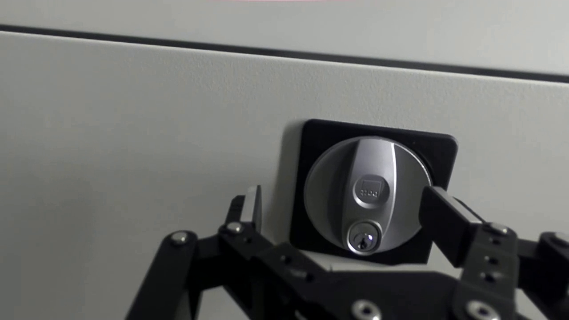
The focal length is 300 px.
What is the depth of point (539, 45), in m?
0.181
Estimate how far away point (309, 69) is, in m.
0.191
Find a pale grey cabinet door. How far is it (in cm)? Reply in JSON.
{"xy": [133, 133], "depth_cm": 21.6}
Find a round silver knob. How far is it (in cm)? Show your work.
Pixel: (373, 166)
Edge pixels: (351, 251), (379, 137)
Size in pixels = √((379 - 351)² + (251 - 137)²) = 117 px
Actual size ≈ 7.2 cm
Depth = focal length × actual size / size in pixels = 300 × 7.2 / 117 = 18.5 cm
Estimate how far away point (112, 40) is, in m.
0.215
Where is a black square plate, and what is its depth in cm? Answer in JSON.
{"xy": [434, 144], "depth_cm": 18.1}
